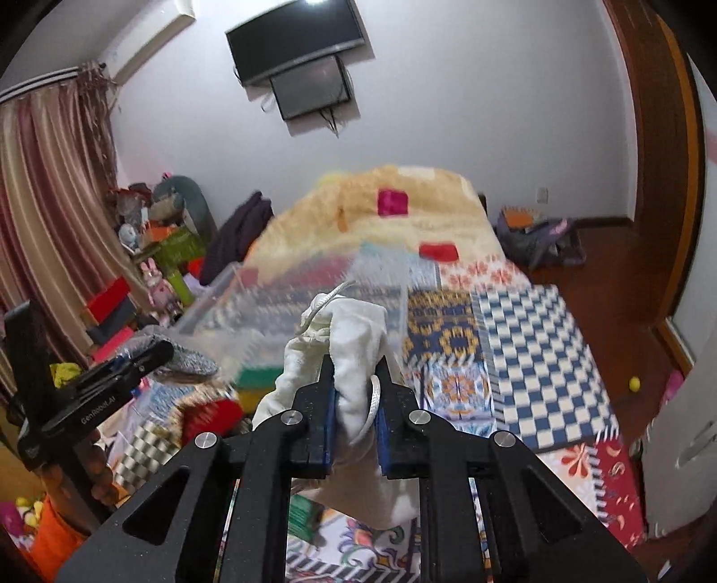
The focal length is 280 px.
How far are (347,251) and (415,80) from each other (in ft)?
3.983

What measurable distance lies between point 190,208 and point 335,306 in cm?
188.0

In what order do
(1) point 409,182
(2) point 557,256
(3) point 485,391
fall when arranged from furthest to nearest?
1. (2) point 557,256
2. (1) point 409,182
3. (3) point 485,391

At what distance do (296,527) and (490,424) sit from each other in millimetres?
171

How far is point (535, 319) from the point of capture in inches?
10.75

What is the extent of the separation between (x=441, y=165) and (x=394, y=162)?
0.882ft

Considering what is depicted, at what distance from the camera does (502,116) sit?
1.120m

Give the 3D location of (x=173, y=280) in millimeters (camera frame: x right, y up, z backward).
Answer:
(-768, 75, -1028)

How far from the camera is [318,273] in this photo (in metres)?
0.471

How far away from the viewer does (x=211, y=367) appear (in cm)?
23.8

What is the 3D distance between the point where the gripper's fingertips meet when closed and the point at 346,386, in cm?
3.2

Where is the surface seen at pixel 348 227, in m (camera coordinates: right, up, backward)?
(-0.005, 0.190, -0.740)

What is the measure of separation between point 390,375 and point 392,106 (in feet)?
5.065

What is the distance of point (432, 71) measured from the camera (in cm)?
104.8

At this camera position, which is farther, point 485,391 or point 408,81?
point 408,81

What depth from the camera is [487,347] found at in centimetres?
26.3

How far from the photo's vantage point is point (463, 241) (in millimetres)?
602

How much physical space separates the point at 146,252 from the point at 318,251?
1391 mm

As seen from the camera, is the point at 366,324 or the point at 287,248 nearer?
the point at 366,324

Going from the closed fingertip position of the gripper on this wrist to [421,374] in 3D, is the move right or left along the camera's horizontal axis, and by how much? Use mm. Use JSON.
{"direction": "right", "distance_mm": 68}

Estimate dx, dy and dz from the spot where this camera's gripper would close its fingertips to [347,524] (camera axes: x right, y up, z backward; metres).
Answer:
(-0.003, -0.128, -0.023)

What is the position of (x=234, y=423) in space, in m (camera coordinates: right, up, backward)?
(-0.096, -0.105, -0.199)

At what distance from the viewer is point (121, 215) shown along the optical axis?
151.6 cm

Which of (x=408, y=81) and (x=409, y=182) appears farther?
(x=408, y=81)

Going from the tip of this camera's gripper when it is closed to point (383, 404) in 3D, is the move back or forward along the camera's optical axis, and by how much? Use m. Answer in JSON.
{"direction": "back", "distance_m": 0.044}

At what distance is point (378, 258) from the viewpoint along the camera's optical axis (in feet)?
1.731

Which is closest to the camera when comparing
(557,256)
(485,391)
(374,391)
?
(374,391)
